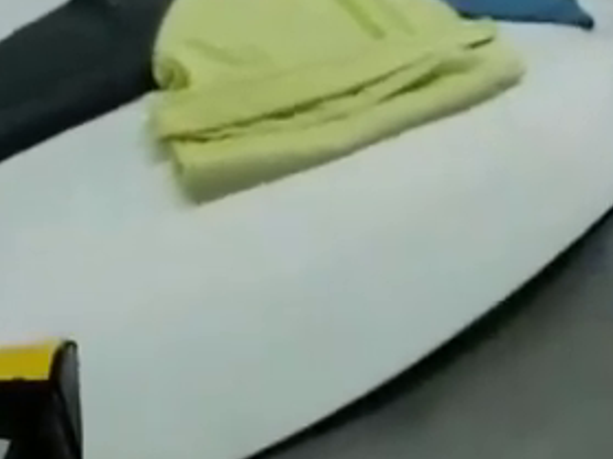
estimated 3D distance, the spot at <363, 387> to the spot at <541, 251> - 0.180 metres.
the spot at <363, 387> depth estimate - 0.258 metres.
extra depth of the spot at <396, 198> over the spot at <58, 271> - 0.077 metres.
range to the spot at <502, 389> - 0.278 metres.
deeper object, the spot at <541, 251> vs the spot at <447, 56> - The spot at <447, 56>.
range to the spot at <240, 73> - 0.339 metres.
